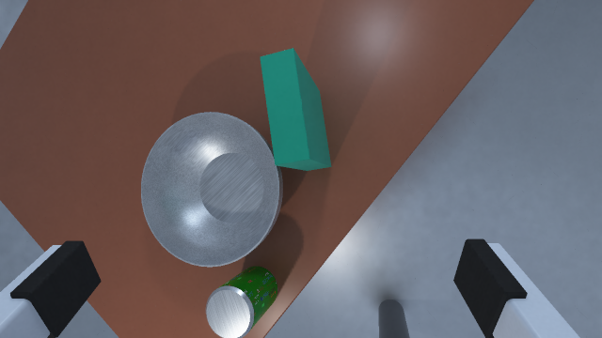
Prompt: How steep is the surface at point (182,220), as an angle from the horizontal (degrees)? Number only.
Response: 49

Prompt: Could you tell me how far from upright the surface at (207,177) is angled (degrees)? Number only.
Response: 90

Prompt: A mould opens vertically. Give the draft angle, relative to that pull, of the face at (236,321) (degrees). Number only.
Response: 90

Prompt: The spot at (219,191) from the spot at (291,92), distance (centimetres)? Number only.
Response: 27.0

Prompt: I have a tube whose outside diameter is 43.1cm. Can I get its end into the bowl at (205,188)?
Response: no

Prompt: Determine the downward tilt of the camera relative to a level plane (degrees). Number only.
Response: 76

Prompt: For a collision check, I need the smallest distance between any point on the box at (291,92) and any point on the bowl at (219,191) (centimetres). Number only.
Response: 2.4

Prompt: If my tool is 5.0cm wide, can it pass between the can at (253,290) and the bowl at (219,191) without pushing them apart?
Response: no

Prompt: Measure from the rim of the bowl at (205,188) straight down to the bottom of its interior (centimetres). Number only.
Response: 8.1

